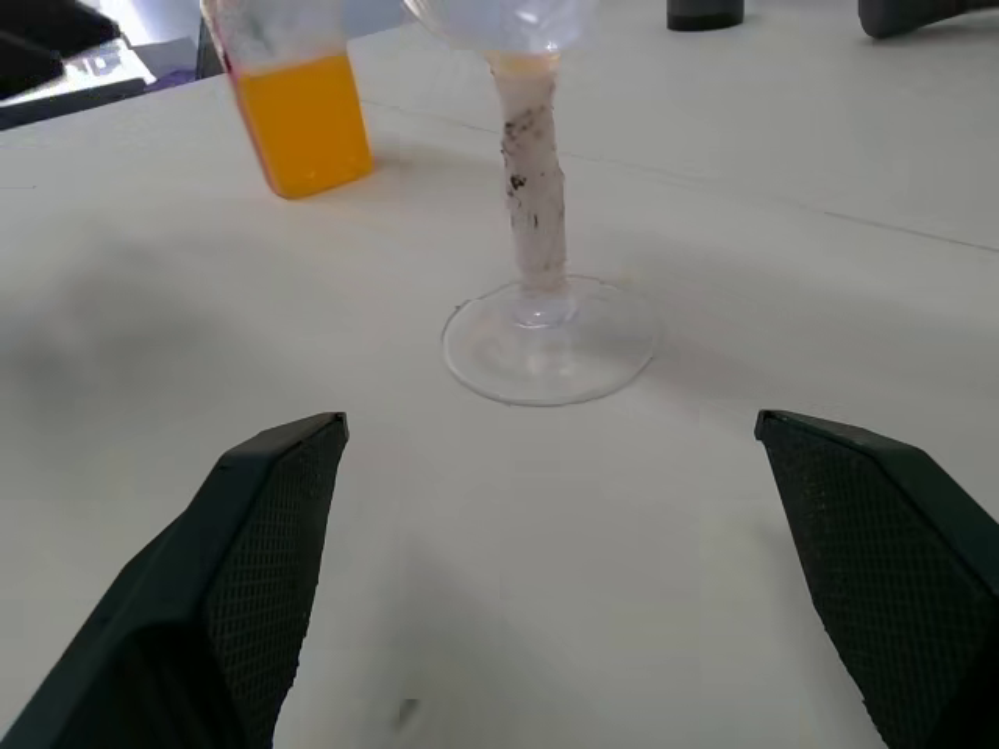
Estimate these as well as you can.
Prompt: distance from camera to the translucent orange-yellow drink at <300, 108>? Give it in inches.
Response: about 12.3 in

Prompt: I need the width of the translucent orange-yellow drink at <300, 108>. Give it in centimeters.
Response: about 5.8 cm

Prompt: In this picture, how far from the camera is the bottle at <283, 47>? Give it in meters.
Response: about 0.296 m

